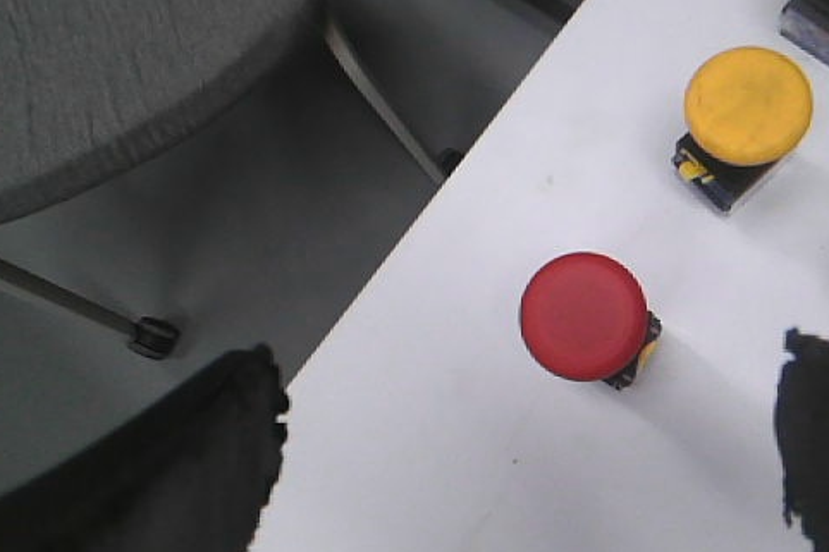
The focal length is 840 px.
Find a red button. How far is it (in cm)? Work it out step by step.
Pixel: (585, 312)
Edge pixels: (520, 317), (647, 317)
Size in pixels = 647 - 520 = 127 px
Physical size ≈ 3.8 cm
Depth = focal length × physical size / size in pixels = 840 × 3.8 / 127 = 25.1 cm
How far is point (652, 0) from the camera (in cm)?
35.1
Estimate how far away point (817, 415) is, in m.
0.11
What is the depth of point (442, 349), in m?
0.33
